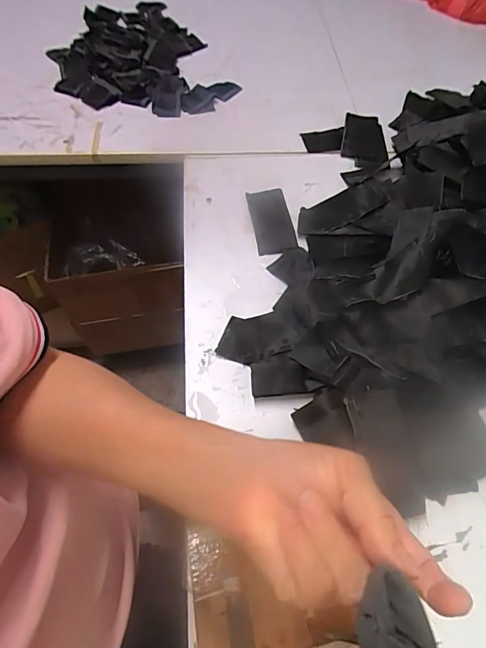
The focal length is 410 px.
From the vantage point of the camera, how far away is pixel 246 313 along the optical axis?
0.488m

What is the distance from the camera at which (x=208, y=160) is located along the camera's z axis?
64.8cm

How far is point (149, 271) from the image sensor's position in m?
0.915

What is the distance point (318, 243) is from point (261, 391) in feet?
0.711

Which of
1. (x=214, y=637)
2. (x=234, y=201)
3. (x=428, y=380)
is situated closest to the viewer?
(x=214, y=637)

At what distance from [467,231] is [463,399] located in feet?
0.632

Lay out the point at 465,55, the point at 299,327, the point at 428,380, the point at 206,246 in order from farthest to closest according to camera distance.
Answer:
1. the point at 465,55
2. the point at 206,246
3. the point at 299,327
4. the point at 428,380

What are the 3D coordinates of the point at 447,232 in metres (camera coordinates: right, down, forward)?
(0.231, -0.103, 0.445)

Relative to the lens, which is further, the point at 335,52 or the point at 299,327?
the point at 335,52

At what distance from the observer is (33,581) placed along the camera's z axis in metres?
0.264

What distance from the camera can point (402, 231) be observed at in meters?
0.478

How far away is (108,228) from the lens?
98.5cm

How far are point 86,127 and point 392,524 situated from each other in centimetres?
72.0

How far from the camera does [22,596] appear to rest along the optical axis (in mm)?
256

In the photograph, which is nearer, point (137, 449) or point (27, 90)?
point (137, 449)

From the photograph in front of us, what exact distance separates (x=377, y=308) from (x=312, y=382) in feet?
0.358

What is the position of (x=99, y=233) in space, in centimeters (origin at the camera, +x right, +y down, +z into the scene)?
(-33.6, -21.7, 101.1)

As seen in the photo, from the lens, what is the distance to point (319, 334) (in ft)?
1.465

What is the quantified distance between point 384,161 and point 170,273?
0.496 m

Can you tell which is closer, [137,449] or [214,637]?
[137,449]

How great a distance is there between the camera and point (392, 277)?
448mm

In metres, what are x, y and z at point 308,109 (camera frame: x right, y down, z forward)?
(0.146, -0.473, 0.893)

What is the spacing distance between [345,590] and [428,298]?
13.54 inches
